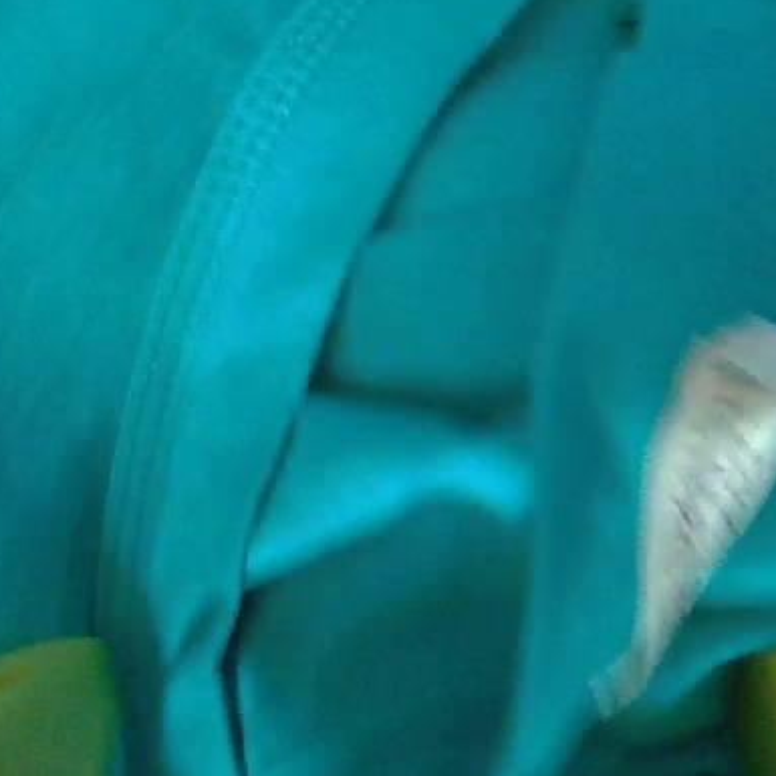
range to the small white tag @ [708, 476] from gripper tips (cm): 4.2
